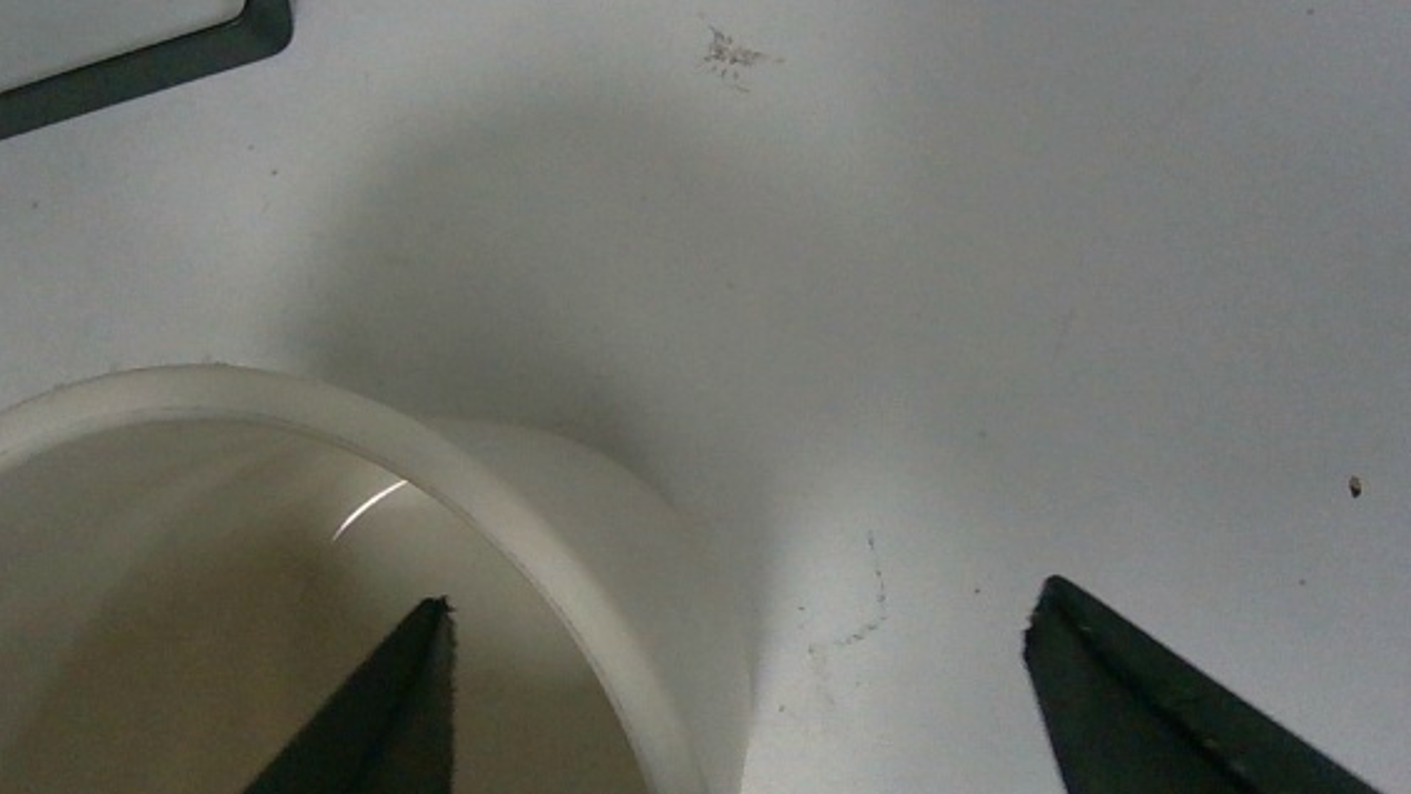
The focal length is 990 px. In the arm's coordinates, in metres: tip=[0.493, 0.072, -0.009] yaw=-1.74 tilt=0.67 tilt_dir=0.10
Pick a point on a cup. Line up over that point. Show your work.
Cup: pixel (568, 551)
Where the gripper would land: (693, 607)
Gap right in the picture ≈ -0.008 m
Gap up in the picture ≈ 0.006 m
Picture right, in the arm's axes = (cos(yaw), sin(yaw)) = (cos(-1.74), sin(-1.74)) = (-0.168, -0.986)
Picture up, in the arm's axes = (-sin(yaw), cos(yaw)) = (0.986, -0.168)
Move = gap right * picture right + gap up * picture up = -0.008 * (-0.168, -0.986) + 0.006 * (0.986, -0.168) = (0.007, 0.007) m
New position = tip + move = (0.493, 0.072) + (0.007, 0.007) = (0.500, 0.079) m
Distance to move = sqrt(0.007^2 + 0.007^2) = 0.010 m
Lined up before the move (within 0.02 m)? 0.010 < 0.02, so yes
